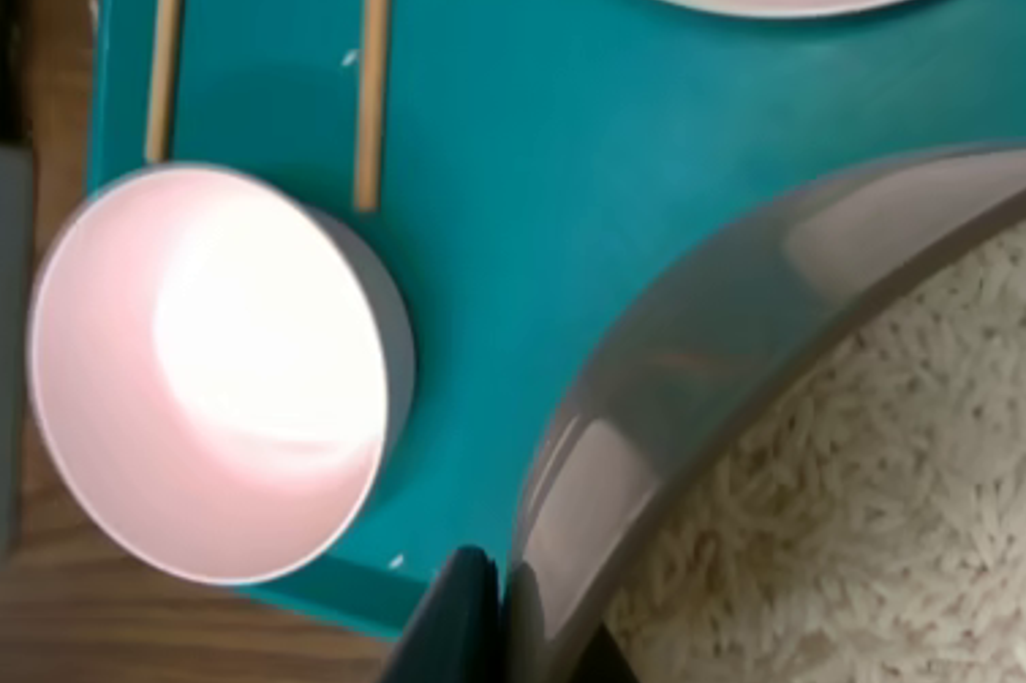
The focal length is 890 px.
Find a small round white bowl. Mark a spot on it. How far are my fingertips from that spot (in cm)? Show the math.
Where the fingertips would meet: at (502, 598), depth ~ 9.5 cm
Small round white bowl: at (219, 322), depth ~ 28.8 cm
Ahead = object depth - fingertip depth = 28.8 - 9.5 = 19.3 cm
Right of the fingertips ~ -9.3 cm
Down from the fingertips ~ -1.9 cm
Total distance = sqrt(ahead**2 + right**2 + down**2) = sqrt(19.3**2 + (-9.3)**2 + (-1.9)**2) = 21.5 cm
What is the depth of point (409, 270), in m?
0.279
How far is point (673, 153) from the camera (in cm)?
25.1
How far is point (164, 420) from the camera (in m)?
0.288
